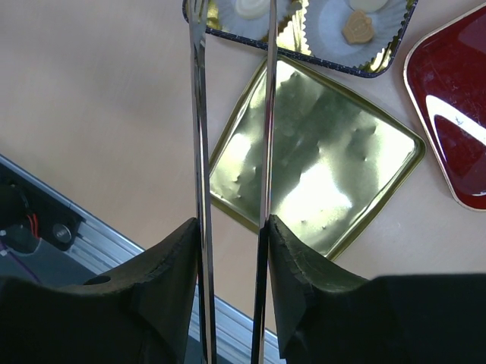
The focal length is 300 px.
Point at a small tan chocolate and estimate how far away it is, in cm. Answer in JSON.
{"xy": [358, 32], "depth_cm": 24.4}
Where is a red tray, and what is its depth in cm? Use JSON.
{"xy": [446, 64], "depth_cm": 25.1}
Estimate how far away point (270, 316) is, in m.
0.395
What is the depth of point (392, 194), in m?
0.302
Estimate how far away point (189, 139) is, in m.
0.335
